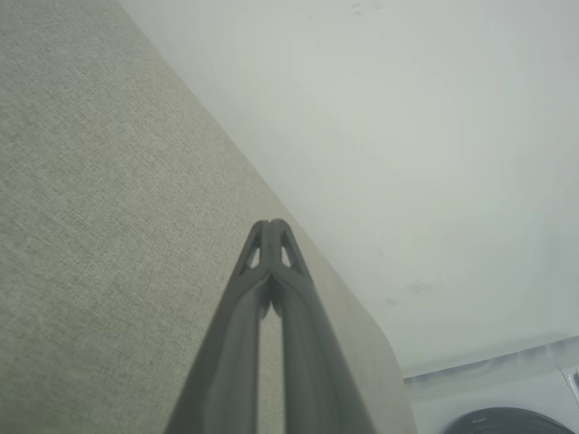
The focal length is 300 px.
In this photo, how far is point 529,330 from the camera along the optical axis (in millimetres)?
980

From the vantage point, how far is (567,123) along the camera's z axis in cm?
58.4

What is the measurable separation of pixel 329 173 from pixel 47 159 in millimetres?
546

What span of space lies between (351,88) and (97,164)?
0.480 metres

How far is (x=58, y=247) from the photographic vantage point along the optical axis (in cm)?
15.4

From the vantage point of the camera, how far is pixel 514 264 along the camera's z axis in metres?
0.811

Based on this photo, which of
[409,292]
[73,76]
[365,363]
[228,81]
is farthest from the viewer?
[409,292]

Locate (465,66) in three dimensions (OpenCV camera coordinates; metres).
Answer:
(0.320, -0.274, 0.527)

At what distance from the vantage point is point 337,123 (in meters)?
0.592

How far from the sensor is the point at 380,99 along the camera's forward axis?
562 mm

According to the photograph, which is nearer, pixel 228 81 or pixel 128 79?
pixel 128 79

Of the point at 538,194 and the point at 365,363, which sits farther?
the point at 538,194

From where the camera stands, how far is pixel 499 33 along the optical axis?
49.6 centimetres

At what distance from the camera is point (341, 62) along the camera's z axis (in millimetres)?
525

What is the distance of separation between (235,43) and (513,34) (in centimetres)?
48.5

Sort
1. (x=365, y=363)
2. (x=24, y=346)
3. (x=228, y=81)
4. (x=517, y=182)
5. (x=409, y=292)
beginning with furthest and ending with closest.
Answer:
(x=409, y=292) > (x=517, y=182) > (x=228, y=81) > (x=365, y=363) > (x=24, y=346)

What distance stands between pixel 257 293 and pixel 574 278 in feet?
3.690

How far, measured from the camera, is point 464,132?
598mm

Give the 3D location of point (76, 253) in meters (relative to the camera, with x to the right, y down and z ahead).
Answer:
(-0.118, 0.020, 0.161)

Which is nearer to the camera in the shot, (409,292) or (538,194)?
(538,194)

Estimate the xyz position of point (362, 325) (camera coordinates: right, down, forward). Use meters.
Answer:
(0.128, 0.190, 0.527)

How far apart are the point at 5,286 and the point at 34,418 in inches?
2.32

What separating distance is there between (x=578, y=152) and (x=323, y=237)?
0.586 meters
